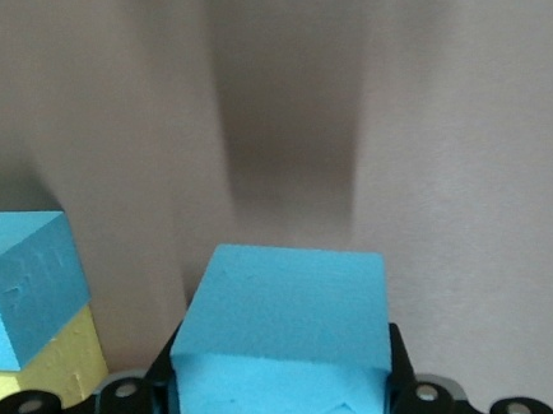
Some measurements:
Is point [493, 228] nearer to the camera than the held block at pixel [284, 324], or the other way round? The held block at pixel [284, 324].
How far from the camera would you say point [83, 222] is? Depth: 287 millimetres.
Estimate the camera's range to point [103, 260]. 295 millimetres or so.
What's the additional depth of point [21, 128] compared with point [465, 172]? Something like 42 millimetres.
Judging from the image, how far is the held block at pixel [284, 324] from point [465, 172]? approx 134 millimetres
